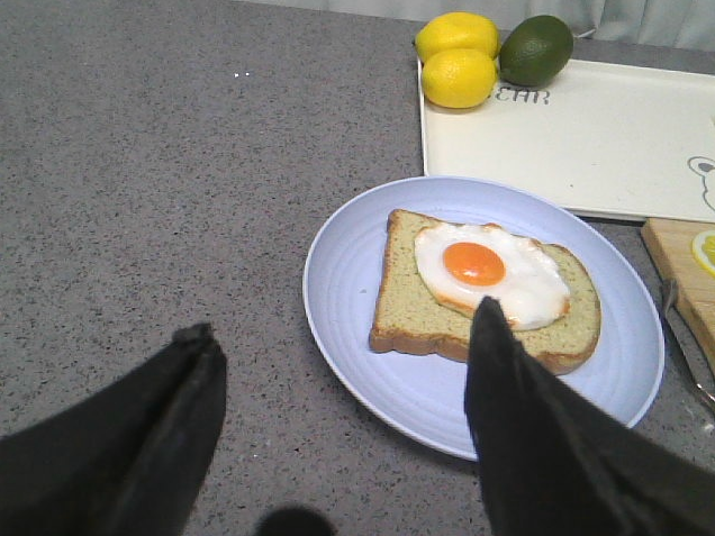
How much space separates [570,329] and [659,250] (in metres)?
0.132

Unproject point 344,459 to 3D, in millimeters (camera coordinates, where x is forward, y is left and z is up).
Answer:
(299, 7, -101)

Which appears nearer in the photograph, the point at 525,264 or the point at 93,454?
the point at 93,454

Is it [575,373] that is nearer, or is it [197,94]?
[575,373]

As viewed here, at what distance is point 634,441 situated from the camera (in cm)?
7.6

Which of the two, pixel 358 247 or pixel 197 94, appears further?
pixel 197 94

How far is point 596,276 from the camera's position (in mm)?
383

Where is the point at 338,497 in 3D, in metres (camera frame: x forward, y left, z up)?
(0.286, 0.009, -0.116)

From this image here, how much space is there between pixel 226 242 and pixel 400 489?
8.15 inches

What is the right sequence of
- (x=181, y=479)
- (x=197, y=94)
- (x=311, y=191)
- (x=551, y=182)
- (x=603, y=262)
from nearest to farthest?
(x=181, y=479), (x=603, y=262), (x=311, y=191), (x=551, y=182), (x=197, y=94)

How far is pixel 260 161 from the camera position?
0.467 metres

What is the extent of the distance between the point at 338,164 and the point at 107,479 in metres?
0.421

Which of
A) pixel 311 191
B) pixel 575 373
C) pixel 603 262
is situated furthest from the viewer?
pixel 311 191

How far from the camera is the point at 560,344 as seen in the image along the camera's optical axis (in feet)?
1.095

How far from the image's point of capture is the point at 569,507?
0.077 metres

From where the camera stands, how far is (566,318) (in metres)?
0.348

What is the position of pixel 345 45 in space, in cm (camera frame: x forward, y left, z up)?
(62.8, 1.4, 25.7)

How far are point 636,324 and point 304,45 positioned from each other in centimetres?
45.9

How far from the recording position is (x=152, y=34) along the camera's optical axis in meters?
0.605

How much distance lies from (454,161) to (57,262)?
32.4cm

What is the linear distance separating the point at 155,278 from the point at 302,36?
0.389 m

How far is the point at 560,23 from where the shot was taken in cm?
56.0

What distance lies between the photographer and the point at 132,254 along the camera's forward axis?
38.3 cm
